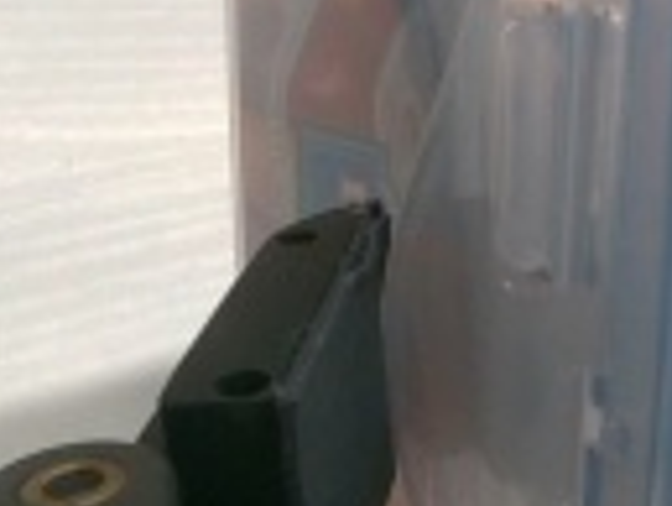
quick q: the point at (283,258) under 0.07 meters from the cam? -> No.
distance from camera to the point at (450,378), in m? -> 0.122 meters.
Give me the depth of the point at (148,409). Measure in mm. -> I'd say 403 millimeters.
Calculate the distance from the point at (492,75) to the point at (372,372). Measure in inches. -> About 1.2 inches, straight-line.
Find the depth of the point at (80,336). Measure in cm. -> It's 41.0 centimeters away.
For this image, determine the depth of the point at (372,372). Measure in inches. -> Around 4.1 inches.
